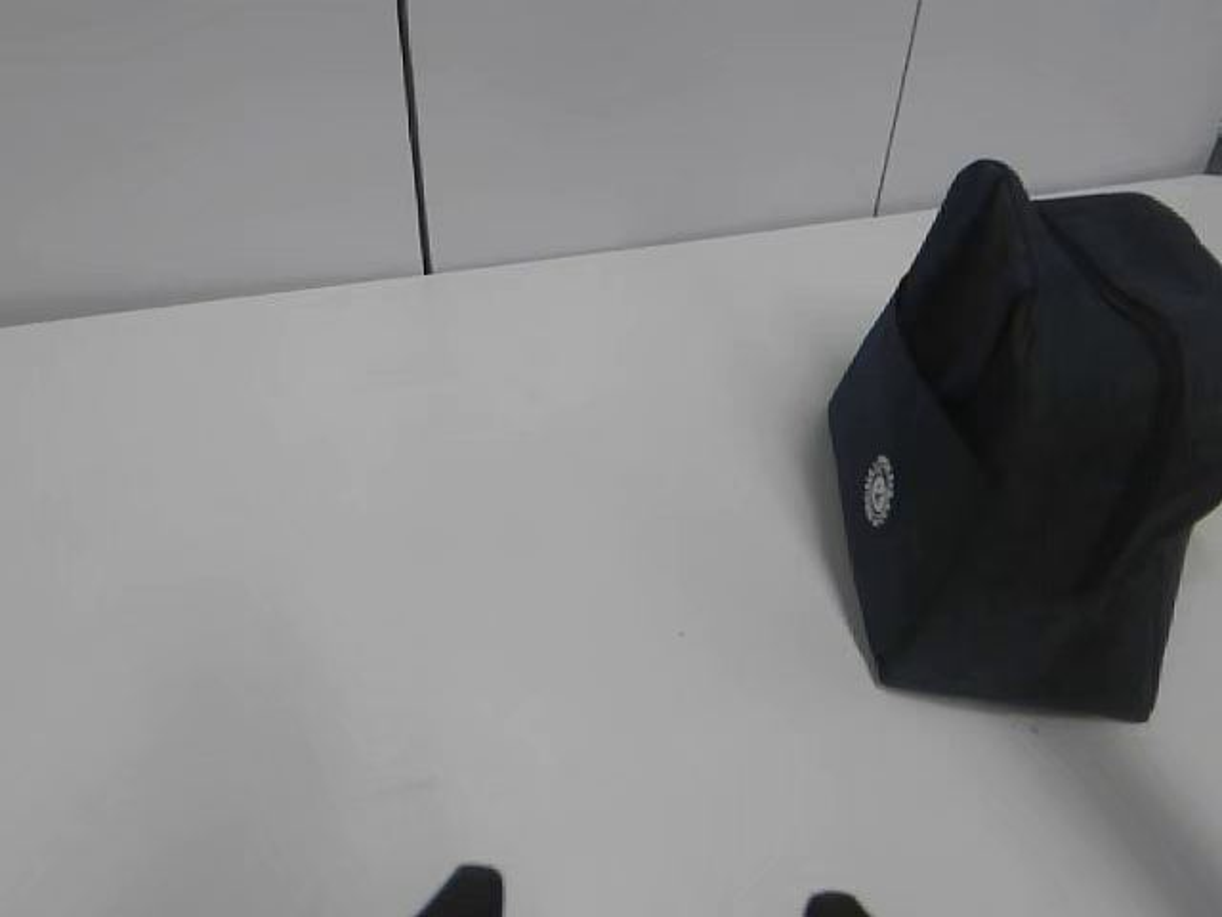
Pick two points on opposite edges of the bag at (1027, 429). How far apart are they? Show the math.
True span ≈ 22.1 cm
Edge pixels: (989, 700), (1061, 199)
Span in the image = √((1061 - 989)² + (700 - 199)²) = 506 px
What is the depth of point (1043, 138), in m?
0.743
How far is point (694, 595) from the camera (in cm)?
42.1
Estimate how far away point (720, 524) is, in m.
0.455
